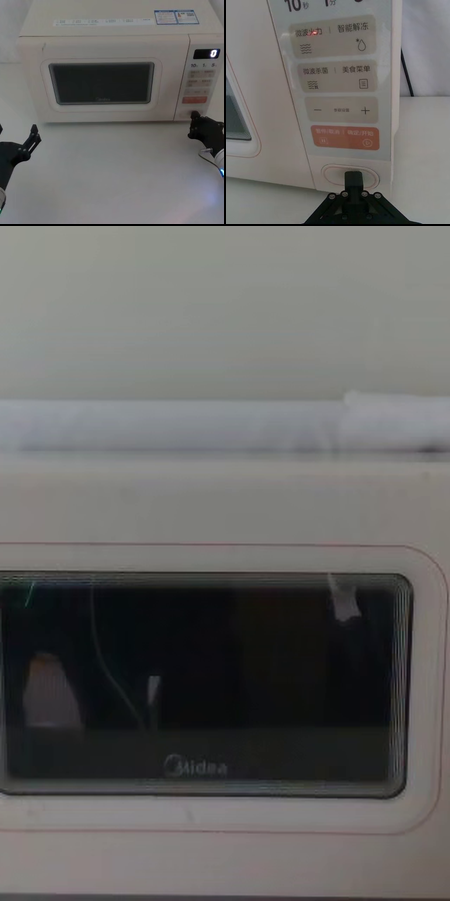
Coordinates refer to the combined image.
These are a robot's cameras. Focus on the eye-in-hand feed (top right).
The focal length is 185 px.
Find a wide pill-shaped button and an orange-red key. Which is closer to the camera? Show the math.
Wide pill-shaped button: pixel (333, 176), depth: about 18.1 cm
Orange-red key: pixel (345, 138), depth: about 15.5 cm
Comparison: 15.5 < 18.1
Answer: orange-red key
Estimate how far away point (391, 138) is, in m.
0.15
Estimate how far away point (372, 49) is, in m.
0.12
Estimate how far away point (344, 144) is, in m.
0.16
